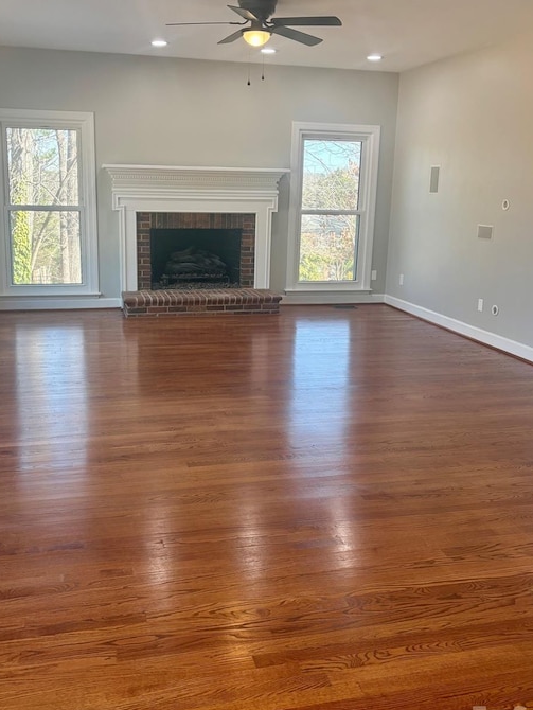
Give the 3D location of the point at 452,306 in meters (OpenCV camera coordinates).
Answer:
(1.86, -0.49, 5.96)

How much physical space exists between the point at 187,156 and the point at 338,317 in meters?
2.40

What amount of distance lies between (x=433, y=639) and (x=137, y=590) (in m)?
0.99

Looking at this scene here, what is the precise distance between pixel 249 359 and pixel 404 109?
12.3 feet

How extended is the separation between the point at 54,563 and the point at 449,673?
138 cm

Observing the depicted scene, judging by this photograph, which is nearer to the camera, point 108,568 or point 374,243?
point 108,568

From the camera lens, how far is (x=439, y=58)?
18.9 ft

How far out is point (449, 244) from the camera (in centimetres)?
593

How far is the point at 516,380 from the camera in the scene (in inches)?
177

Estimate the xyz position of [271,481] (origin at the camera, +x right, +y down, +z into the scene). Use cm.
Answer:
(2, 60, 285)

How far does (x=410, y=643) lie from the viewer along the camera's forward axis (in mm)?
1917

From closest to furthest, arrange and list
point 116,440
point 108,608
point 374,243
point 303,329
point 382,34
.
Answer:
point 108,608 → point 116,440 → point 382,34 → point 303,329 → point 374,243

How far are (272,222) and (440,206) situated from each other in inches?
71.5

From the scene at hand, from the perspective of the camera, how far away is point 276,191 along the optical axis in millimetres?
6469

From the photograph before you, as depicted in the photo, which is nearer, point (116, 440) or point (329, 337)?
point (116, 440)

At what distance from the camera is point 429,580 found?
2.21m

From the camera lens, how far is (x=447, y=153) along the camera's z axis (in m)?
5.86

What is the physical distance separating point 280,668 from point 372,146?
6.06 meters

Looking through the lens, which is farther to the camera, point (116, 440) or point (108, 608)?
point (116, 440)

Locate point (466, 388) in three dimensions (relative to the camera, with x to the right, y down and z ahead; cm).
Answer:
(143, 23, 429)

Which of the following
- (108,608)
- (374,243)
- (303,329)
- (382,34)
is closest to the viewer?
(108,608)

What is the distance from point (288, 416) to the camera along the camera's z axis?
363cm

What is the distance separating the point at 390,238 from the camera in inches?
278
